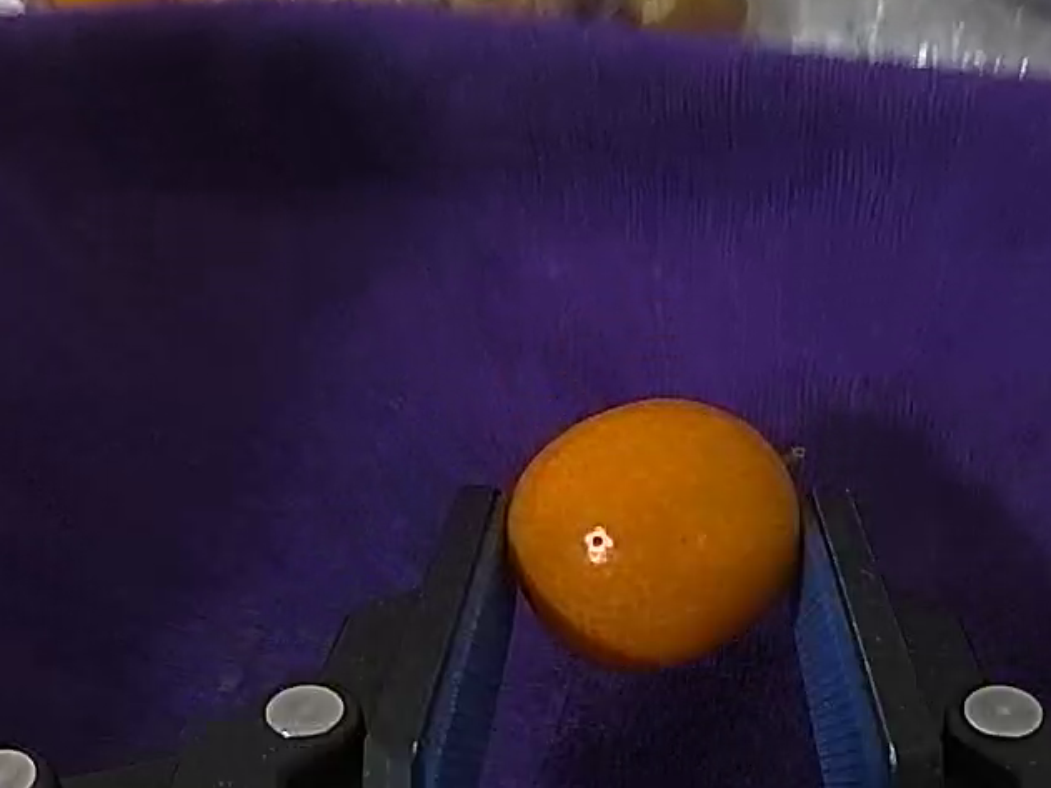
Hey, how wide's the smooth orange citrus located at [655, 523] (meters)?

The smooth orange citrus located at [655, 523] measures 0.031 meters across.

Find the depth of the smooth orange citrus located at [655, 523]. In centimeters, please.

The z-distance from the camera to the smooth orange citrus located at [655, 523] is 10.3 centimeters.

